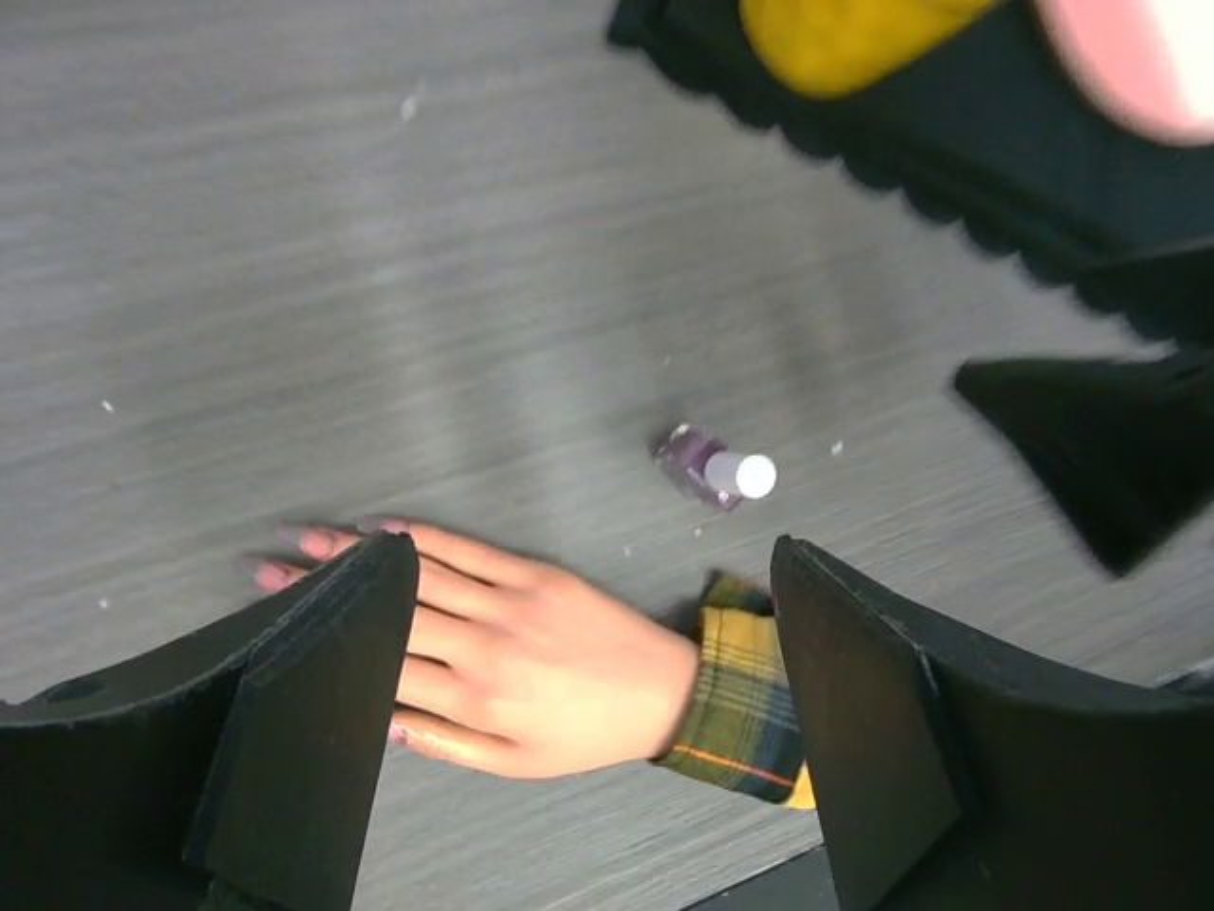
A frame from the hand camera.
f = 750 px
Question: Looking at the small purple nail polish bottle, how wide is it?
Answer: 2.4 centimetres

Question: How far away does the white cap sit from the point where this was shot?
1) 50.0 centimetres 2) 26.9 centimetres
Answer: 2)

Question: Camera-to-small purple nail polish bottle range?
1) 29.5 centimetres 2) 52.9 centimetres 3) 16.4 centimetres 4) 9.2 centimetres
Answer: 1)

